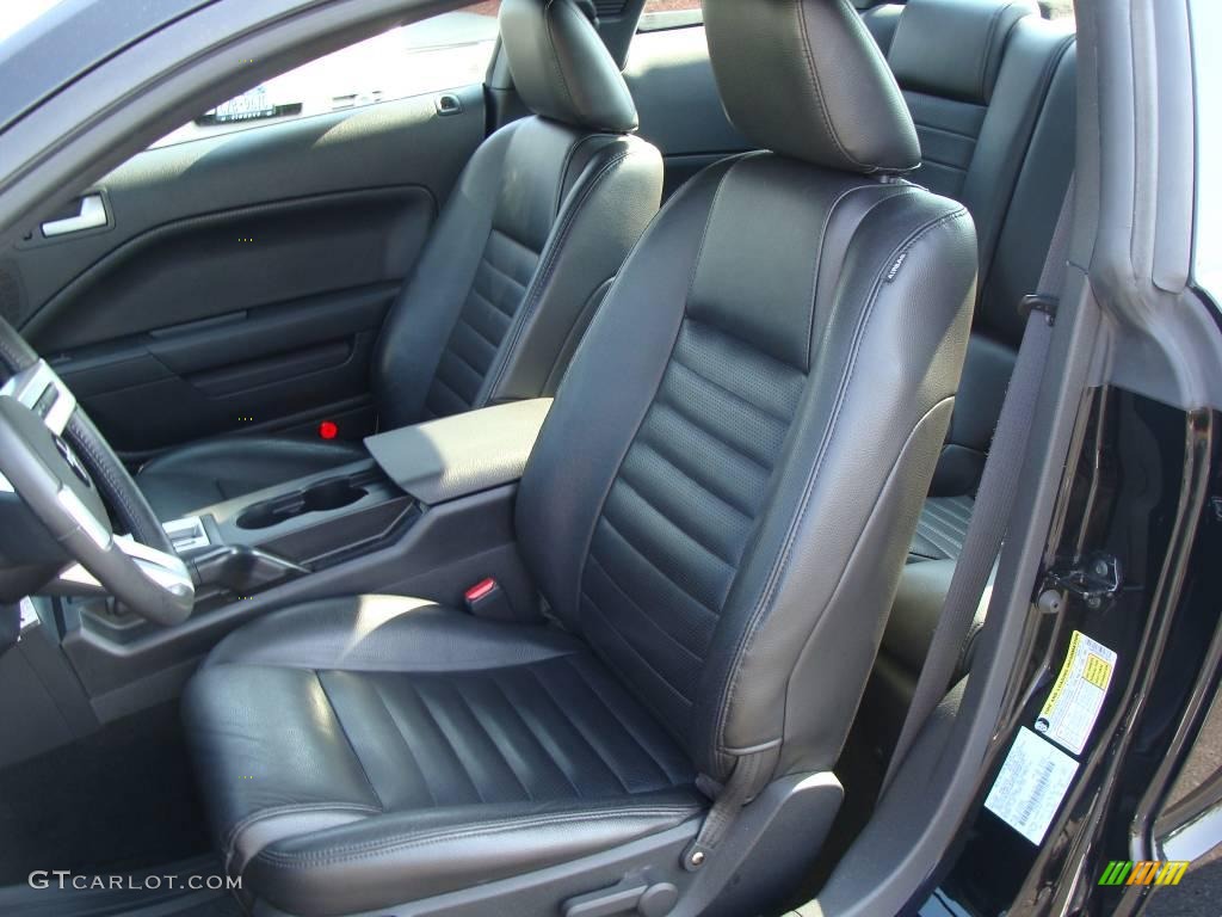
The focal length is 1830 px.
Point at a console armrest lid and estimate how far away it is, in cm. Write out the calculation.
Pixel: (461, 450)
Edges: (383, 469), (542, 425)
Size in pixels = sqrt((542 - 383)^2 + (469 - 425)^2) = 165 px
Actual size: about 21.1 cm
Distance = focal length * actual size / size in pixels = 1830 * 21.1 / 165 = 234.0 cm
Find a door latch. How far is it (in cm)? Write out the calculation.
Pixel: (1082, 580)
Edges: (1040, 595), (1119, 570)
Size in pixels = sqrt((1119 - 1040)^2 + (595 - 570)^2) = 83 px
Actual size: about 7.7 cm
Distance = focal length * actual size / size in pixels = 1830 * 7.7 / 83 = 169.8 cm
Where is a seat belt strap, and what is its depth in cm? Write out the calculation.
Pixel: (991, 496)
Edges: (878, 794), (1069, 183)
Size in pixels = sqrt((1069 - 878)^2 + (794 - 183)^2) = 640 px
Actual size: about 63.0 cm
Distance = focal length * actual size / size in pixels = 1830 * 63.0 / 640 = 180.1 cm
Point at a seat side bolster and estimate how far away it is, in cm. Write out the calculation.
Pixel: (832, 515)
Edges: (724, 769), (939, 202)
Size in pixels = sqrt((939 - 724)^2 + (769 - 202)^2) = 606 px
Actual size: about 60.1 cm
Distance = focal length * actual size / size in pixels = 1830 * 60.1 / 606 = 181.5 cm
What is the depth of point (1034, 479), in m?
1.73
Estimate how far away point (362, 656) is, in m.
2.13
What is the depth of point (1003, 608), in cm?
176.6
